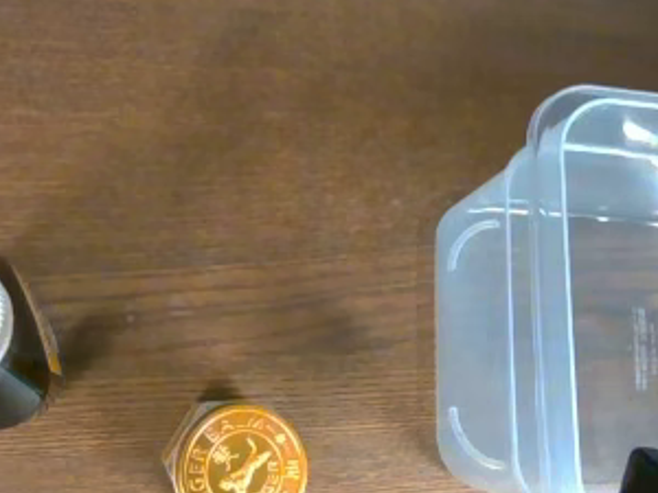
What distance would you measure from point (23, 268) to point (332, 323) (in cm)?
11.9

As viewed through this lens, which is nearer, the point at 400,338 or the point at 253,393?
the point at 253,393

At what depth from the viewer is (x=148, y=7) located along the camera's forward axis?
0.949ft

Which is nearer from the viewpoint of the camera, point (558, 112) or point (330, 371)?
point (558, 112)

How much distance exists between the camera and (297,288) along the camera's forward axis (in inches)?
11.05

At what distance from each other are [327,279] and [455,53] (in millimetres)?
121

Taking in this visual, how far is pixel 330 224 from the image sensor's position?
11.43 inches

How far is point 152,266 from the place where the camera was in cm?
26.7

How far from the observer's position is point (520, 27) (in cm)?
33.7

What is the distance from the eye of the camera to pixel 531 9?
13.43 inches

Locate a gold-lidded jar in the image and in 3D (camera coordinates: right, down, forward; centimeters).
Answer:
[244,469], at (-2.5, 6.6, 21.0)

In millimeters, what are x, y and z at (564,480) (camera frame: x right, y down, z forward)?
(60, 61, 188)

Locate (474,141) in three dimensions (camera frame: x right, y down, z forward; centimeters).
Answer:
(6.3, -4.6, 31.7)

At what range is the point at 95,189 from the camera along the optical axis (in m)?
0.267

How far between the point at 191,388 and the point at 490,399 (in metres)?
0.119

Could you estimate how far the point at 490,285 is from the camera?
30.2cm

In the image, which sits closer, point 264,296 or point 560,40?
point 264,296

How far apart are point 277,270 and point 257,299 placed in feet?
0.046
